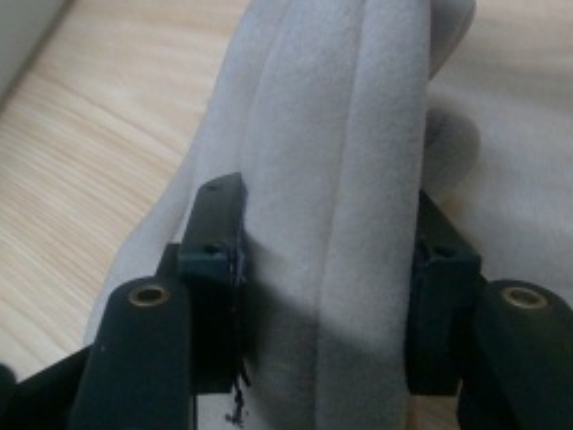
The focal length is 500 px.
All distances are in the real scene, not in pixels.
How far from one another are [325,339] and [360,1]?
5.4cm

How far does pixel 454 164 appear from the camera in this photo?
13.4 cm

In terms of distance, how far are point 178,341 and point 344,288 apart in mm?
28

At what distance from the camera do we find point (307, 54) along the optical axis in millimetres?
83

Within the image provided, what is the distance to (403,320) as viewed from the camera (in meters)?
0.079

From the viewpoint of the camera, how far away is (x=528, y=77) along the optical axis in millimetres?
151

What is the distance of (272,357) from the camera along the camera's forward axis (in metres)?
0.082

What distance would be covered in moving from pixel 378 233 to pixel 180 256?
0.030 metres

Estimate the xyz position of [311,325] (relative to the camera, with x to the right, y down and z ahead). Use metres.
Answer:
(0.004, 0.017, 0.079)

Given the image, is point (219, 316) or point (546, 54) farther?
point (546, 54)

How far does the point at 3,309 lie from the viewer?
19.4cm

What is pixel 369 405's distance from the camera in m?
0.082

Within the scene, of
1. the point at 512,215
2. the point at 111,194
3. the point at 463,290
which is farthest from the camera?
the point at 111,194

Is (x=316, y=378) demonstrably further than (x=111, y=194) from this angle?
No

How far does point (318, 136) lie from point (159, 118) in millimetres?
135

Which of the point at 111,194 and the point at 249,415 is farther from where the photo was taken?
the point at 111,194

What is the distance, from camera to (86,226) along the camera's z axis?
0.193m

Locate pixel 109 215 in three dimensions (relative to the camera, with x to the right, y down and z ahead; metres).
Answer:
(-0.069, 0.000, 0.191)

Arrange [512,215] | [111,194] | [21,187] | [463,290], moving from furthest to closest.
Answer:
[21,187], [111,194], [512,215], [463,290]

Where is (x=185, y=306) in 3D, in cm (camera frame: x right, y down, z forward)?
(-1.4, 1.3, 6.9)

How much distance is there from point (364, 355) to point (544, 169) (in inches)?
3.58

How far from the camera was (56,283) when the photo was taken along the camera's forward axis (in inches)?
7.42
